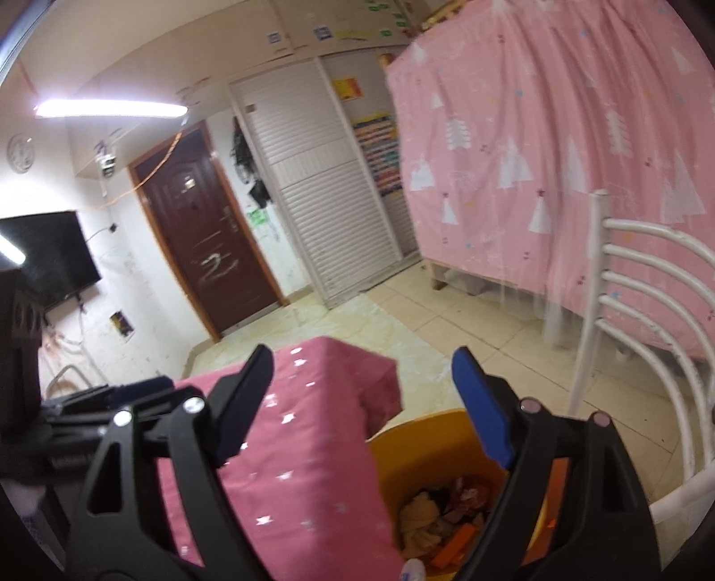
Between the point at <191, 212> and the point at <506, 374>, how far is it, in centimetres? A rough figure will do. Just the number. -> 271
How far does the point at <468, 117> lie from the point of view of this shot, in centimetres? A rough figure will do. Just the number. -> 103
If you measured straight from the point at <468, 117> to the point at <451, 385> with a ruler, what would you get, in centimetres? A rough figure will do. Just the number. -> 120
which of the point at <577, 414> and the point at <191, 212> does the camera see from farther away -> point at <191, 212>
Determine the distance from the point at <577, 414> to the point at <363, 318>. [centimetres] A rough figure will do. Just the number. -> 160
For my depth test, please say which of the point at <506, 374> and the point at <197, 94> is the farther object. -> point at <197, 94>
